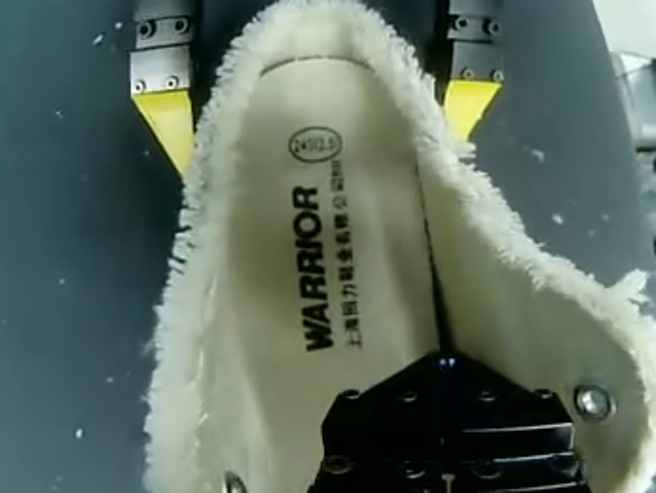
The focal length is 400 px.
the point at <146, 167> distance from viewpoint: 14.5 cm
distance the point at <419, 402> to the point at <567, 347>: 3.4 cm
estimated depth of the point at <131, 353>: 14.1 cm
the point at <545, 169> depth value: 16.2 cm
